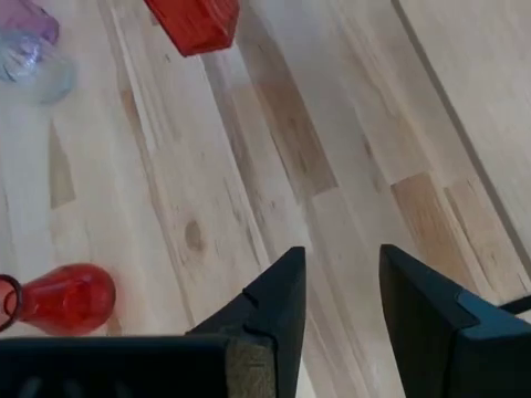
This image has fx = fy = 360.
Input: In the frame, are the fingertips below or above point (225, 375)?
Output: Above.
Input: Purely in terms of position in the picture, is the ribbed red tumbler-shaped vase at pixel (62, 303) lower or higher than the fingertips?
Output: Lower.
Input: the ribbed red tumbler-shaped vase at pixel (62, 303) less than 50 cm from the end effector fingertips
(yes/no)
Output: Yes.
